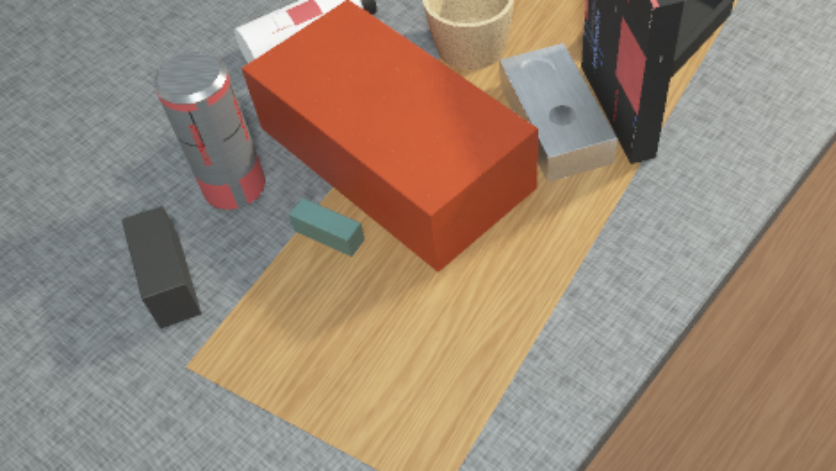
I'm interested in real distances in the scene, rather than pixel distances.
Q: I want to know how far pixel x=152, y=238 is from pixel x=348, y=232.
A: 0.15 m
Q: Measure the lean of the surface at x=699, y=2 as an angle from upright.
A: 89°
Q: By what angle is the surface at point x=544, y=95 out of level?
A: 0°
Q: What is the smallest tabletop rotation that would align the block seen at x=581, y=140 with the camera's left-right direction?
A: 74°
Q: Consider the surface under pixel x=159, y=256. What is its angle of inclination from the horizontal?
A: 0°
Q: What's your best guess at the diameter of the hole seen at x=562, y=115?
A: 0.02 m
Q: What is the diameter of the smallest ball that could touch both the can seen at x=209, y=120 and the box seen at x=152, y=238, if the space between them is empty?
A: 0.04 m
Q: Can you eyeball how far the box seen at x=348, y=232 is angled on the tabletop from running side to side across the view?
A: 31°
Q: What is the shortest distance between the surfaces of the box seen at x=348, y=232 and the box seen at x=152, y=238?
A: 0.09 m
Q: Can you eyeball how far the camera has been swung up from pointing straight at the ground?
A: 36°
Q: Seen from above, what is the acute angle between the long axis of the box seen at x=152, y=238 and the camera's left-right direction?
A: 69°
